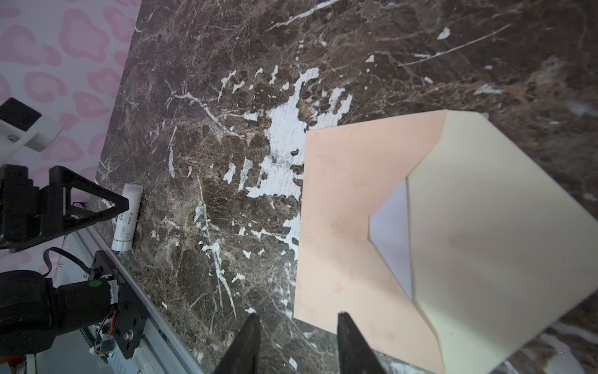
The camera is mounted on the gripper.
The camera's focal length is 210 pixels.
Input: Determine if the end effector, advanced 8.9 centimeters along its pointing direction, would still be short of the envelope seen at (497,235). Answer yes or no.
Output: no
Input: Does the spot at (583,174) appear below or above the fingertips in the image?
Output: above
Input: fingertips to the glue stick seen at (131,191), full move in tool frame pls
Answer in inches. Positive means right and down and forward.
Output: [-10.3, 2.7, 9.4]
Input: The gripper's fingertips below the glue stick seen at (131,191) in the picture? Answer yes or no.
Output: yes
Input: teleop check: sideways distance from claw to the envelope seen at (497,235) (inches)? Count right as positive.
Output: 4.8
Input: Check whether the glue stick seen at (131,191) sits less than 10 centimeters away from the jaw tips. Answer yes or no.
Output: no
